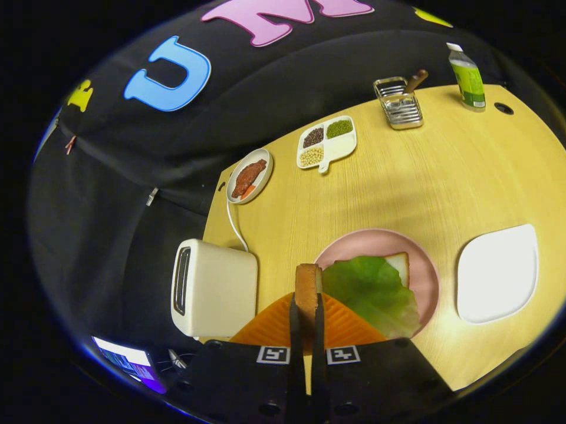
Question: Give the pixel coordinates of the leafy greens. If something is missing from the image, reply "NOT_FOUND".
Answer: (373, 294)

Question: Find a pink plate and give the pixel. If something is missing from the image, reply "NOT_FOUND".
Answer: (426, 277)

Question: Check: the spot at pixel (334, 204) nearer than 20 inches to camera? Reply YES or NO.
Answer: YES

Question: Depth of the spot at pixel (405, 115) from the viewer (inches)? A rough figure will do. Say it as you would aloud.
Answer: Eleven inches

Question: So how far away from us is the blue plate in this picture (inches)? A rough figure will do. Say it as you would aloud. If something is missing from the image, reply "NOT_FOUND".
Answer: NOT_FOUND

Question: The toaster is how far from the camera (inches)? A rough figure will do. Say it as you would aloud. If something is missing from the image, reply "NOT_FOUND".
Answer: Twelve inches

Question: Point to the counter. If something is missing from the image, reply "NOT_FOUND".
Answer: (458, 177)

